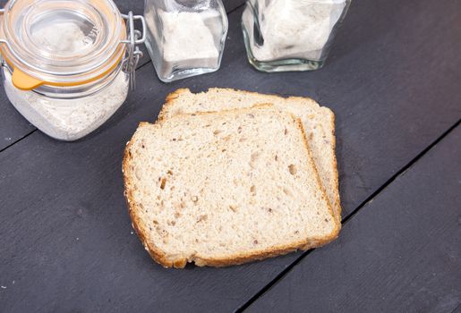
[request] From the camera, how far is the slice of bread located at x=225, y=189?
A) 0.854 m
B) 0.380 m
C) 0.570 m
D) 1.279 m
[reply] C)
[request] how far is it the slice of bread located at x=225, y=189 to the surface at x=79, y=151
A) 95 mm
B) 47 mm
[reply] A)
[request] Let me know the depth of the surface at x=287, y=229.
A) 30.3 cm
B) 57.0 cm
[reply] B)
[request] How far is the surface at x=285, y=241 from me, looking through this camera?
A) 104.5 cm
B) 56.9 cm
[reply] B)
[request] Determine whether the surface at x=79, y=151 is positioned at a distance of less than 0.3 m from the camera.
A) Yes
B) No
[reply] B)
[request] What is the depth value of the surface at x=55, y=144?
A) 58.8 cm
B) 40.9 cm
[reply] A)
